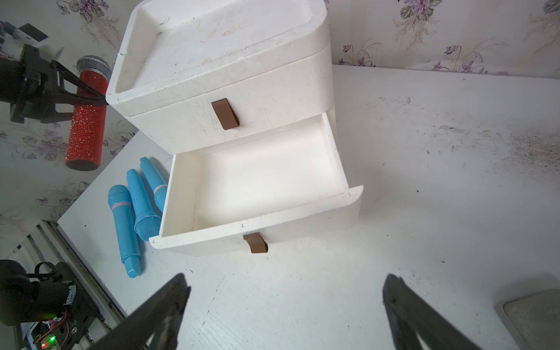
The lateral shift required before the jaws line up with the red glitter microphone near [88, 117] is thirty-one centimetres left.
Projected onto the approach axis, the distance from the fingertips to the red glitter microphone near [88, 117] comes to twenty-five centimetres.
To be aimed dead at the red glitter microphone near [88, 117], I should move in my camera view up.
